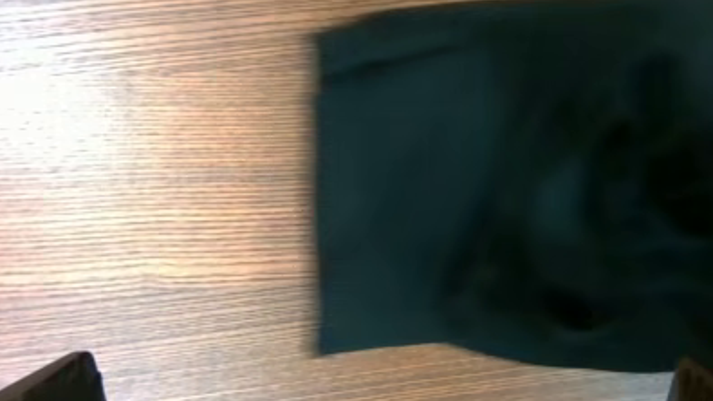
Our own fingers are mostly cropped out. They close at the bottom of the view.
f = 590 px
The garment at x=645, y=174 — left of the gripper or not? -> no
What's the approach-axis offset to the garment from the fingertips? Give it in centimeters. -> 20.1
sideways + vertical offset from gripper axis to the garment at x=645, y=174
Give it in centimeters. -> 13.2 right, then 6.0 down
